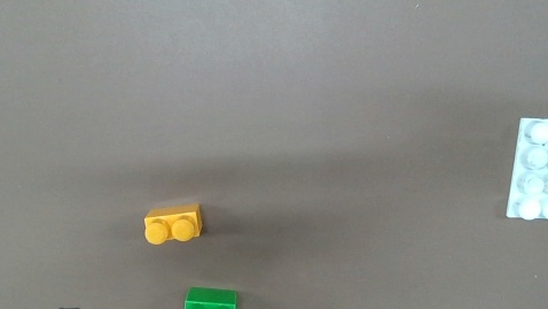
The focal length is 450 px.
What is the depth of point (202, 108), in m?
0.538
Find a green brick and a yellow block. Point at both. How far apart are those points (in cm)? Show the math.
Green brick: pixel (212, 307), depth ≈ 54.1 cm
Yellow block: pixel (172, 222), depth ≈ 52.8 cm
Gap across the image ≈ 11.6 cm
Depth gap = 54.1 - 52.8 = 1.3 cm
Straight-line distance = √(gap across the image² + depth gap²) = √(11.6² + 1.3²) = 11.7 cm
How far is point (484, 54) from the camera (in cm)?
52.8
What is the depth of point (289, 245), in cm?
56.9
